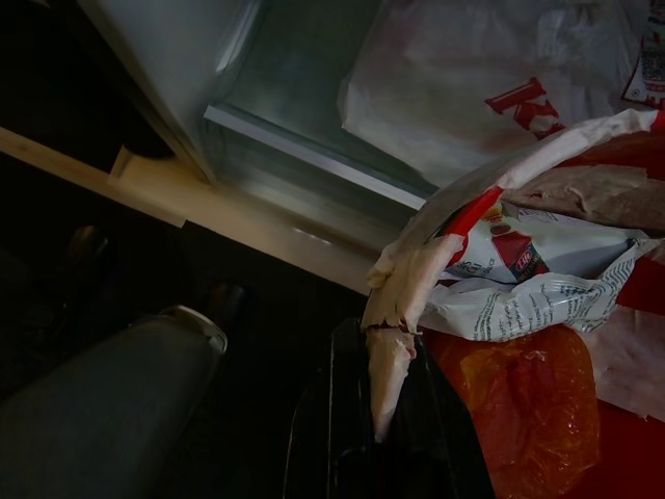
depth from camera for the spot at pixel <96, 319>
Measure in cm.

Around 66.8 cm

what is distance of the spot at pixel <20, 321> to the camera
Measure in cm.

Around 64.8 cm

Give me the depth of the spot at pixel <137, 174>. Measure in cm.

Around 68.6 cm

Guess how far the spot at pixel <529, 419> is from the lens. Measure in cm.

Around 14.8 cm

Depth to the spot at pixel <499, 62>, please. Measure in cm.

Around 31.5 cm

Need depth of the spot at pixel <647, 381> from the camera. Measure in cm.

Around 16.4 cm

i need the depth for the spot at pixel <408, 316>
Measure in cm.

Around 7.6 cm

